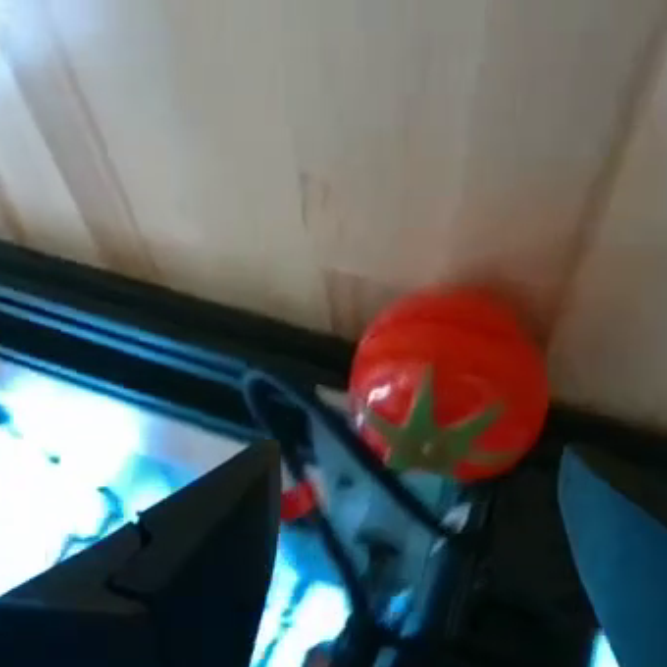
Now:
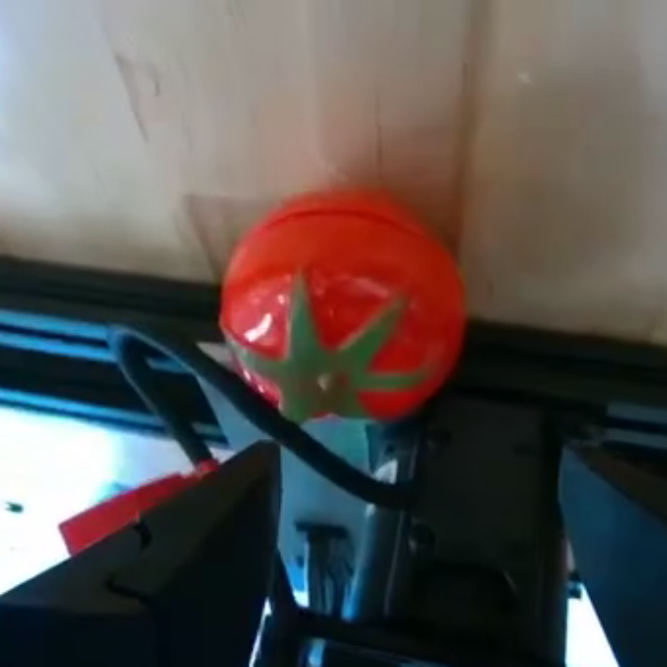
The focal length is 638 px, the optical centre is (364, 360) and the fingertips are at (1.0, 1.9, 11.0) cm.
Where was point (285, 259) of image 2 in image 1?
[413, 350]
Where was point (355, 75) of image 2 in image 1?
[488, 213]
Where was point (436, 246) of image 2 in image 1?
[531, 348]
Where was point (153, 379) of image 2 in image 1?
[271, 409]
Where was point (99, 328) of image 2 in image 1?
[230, 358]
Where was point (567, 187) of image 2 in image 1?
[650, 314]
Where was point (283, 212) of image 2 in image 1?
[413, 307]
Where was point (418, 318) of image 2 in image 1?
[513, 411]
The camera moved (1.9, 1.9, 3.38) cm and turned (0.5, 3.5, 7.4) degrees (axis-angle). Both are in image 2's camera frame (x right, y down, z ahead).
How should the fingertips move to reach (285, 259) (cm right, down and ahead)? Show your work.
Match in image 1: (413, 350)
Lens distortion: small
With the camera's turn undone = (413, 350) rotated by (-0.5, -3.5, -7.4) degrees = (373, 352)
Shift in y = 352 - 259 = 93 px
Pixels from centre = 352 - 360 = -8 px
Depth = (focal length × move down - pixels from centre × move ahead) / shift = (638 × 1.9 - (-8) × 3.38) / 93 = (1212.2 - (-27.04)) / 93 = 1239.24 / 93 = 13.3 cm
Right of the camera = (x - centre x) × depth / focal length = (285 - 364) × 13.3 / 638 = -1.6 cm
Down from the camera = (y - centre y) × depth / focal length = (259 - 360) × 13.3 / 638 = -2.1 cm
From the fingertips = (right, down, depth) - fingertips = (-1.6, -2.1, 13.3) - (1.0, 1.9, 11.0) = (-2.6, -4.0, 2.3) cm
Would the fingertips close on that exact spot? no
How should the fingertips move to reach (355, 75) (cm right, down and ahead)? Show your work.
Match in image 1: (488, 213)
Lens distortion: small
With the camera's turn undone = (488, 213) rotated by (-0.5, -3.5, -7.4) degrees = (429, 208)
Shift in y = 208 - 75 = 133 px
Pixels from centre = 208 - 360 = -152 px
Depth = (focal length × move down - pixels from centre × move ahead) / shift = (638 × 1.9 - (-152) × 3.38) / 133 = (1212.2 - (-513.76)) / 133 = 1725.96 / 133 = 13.0 cm
Right of the camera = (x - centre x) × depth / focal length = (355 - 364) × 13.0 / 638 = -0.2 cm
Down from the camera = (y - centre y) × depth / focal length = (75 - 360) × 13.0 / 638 = -5.8 cm
From the fingertips = (right, down, depth) - fingertips = (-0.2, -5.8, 13.0) - (1.0, 1.9, 11.0) = (-1.2, -7.7, 2.0) cm
Would the fingertips close on that exact spot? no
